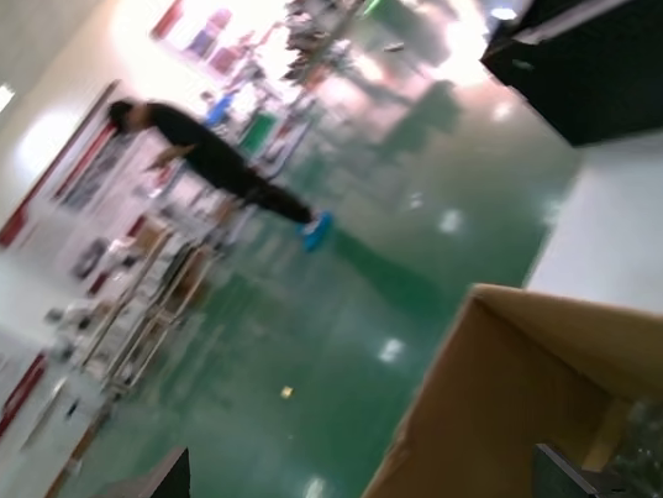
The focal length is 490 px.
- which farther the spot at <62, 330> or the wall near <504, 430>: The spot at <62, 330>.
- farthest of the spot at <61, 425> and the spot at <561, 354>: The spot at <61, 425>.
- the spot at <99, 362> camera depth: 6.20 metres.
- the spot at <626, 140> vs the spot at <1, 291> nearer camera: The spot at <626, 140>.
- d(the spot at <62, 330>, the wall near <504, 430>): 6.94 metres.
